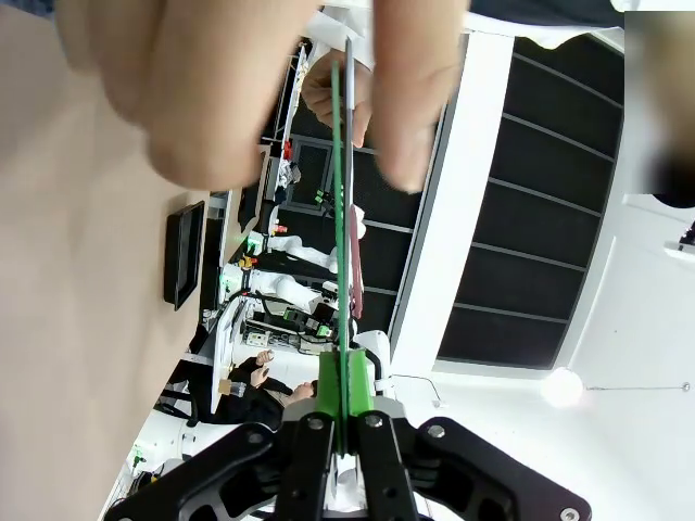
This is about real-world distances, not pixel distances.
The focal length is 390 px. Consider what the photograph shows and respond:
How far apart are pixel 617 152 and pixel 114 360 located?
20.067 ft

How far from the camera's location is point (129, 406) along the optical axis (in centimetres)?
53.6

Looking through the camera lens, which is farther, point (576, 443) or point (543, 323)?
point (543, 323)

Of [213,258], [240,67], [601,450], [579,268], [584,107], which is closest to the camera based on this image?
[240,67]

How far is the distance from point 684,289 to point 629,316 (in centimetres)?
95.4

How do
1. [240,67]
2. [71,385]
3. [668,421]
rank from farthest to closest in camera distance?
[668,421] → [71,385] → [240,67]

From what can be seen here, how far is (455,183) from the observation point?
4389mm

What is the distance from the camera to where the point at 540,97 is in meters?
4.275

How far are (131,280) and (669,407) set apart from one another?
5.005m

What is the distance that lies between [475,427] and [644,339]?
2.395 meters

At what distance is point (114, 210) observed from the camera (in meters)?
0.420

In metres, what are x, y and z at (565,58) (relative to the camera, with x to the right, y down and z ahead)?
(2.859, -2.729, 4.083)

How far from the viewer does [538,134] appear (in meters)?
4.438

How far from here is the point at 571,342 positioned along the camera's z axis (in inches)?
205.28

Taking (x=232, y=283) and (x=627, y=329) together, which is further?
(x=627, y=329)

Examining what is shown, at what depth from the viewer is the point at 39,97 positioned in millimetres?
225

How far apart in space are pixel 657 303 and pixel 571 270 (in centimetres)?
154.1

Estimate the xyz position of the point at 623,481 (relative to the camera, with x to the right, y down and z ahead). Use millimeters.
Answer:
(3287, 2550, 3321)

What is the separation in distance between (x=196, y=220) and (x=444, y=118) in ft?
13.468

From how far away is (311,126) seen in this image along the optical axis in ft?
14.215

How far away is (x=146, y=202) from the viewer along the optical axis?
1.696 ft

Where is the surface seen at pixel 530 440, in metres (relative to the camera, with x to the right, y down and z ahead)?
(2.230, 2.110, 4.102)

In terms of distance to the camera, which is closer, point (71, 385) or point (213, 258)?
point (71, 385)
